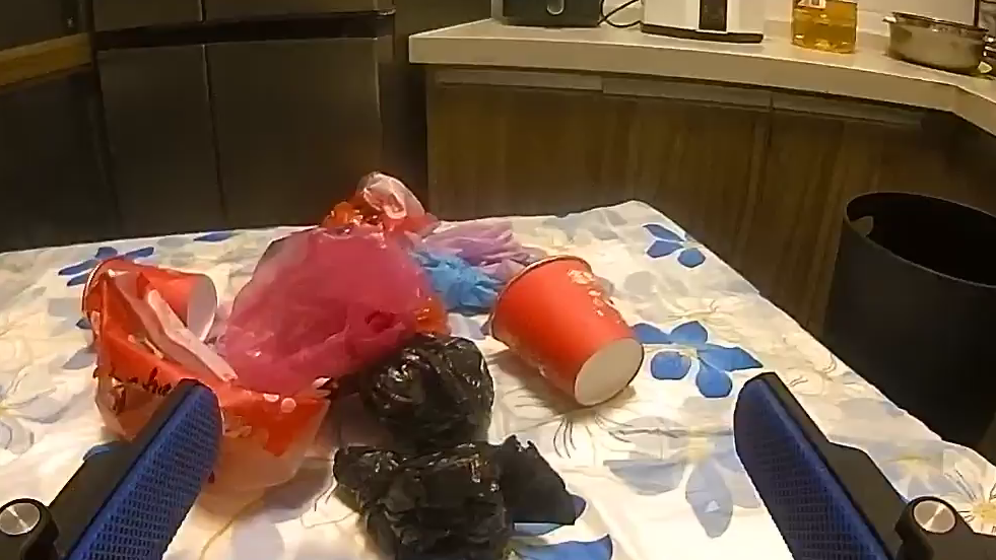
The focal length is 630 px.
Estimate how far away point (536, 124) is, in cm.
109.4
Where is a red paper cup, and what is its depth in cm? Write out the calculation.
Position in the image: (558, 321)
Opposite edges: (523, 271), (607, 399)
Apparent size = √((607 - 523)² + (399 - 271)²) = 153 px
Physical size ≈ 9.7 cm
Distance = focal length · physical size / apparent size = 630 · 9.7 / 153 = 39.9 cm
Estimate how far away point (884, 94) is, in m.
0.875
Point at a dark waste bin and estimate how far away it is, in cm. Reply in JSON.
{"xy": [936, 298], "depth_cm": 37.8}
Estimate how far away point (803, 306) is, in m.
1.059
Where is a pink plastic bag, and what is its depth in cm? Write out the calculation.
Position in the image: (333, 298)
Opposite edges: (289, 235), (349, 373)
Apparent size = √((349 - 289)² + (373 - 235)²) = 150 px
Physical size ≈ 8.0 cm
Distance = focal length · physical size / apparent size = 630 · 8.0 / 150 = 33.6 cm
